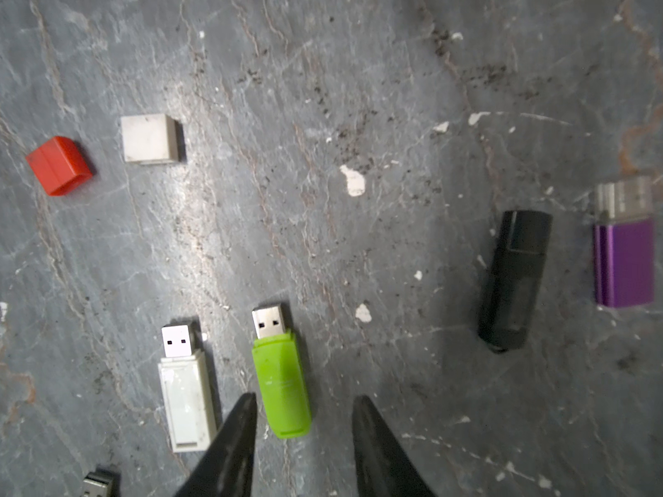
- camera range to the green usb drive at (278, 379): 4.5 in.
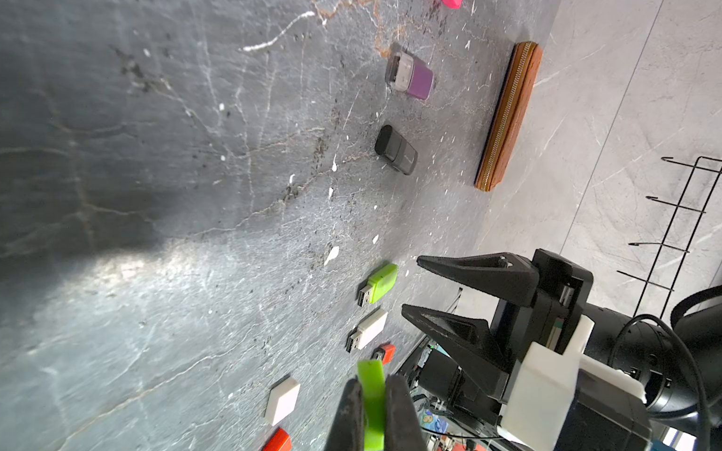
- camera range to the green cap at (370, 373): 3.7 in.
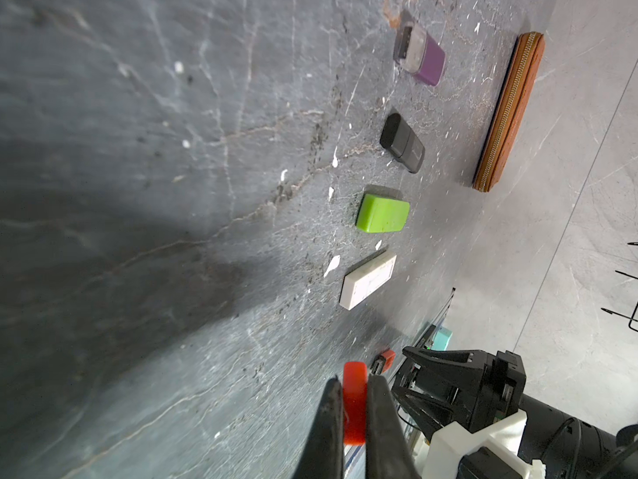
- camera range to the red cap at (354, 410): 3.4 in.
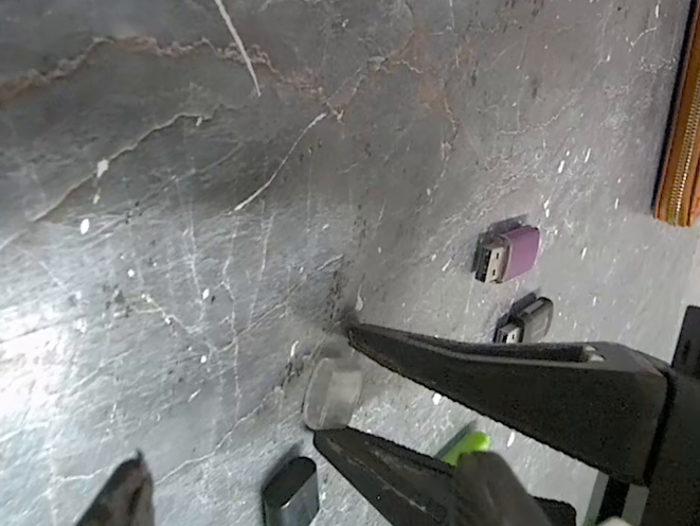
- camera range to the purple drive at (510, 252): 10.8 in.
